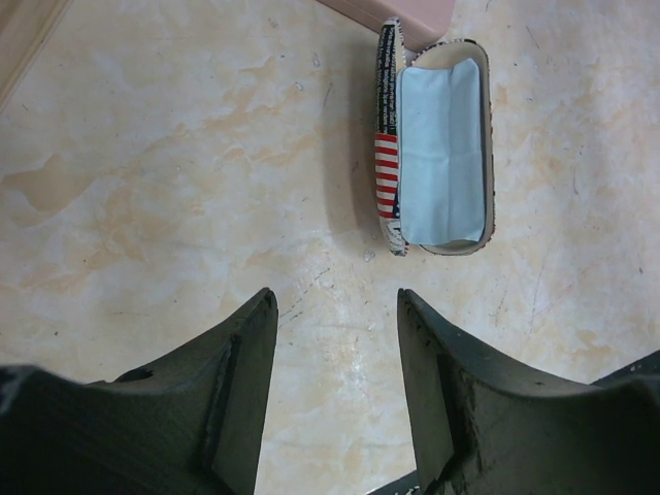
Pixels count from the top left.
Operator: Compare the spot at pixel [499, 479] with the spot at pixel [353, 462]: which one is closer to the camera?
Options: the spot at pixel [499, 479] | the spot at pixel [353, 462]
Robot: the spot at pixel [499, 479]
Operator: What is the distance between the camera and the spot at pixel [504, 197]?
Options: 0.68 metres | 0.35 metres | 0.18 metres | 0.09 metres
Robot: 0.35 metres
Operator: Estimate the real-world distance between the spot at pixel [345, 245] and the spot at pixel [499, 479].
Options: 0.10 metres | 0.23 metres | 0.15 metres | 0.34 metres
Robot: 0.23 metres
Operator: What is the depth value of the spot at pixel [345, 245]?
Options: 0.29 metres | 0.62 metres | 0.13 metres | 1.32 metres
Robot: 0.29 metres
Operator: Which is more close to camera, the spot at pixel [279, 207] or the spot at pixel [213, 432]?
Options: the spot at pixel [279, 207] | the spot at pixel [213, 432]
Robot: the spot at pixel [213, 432]
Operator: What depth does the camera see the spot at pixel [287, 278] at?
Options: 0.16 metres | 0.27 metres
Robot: 0.27 metres
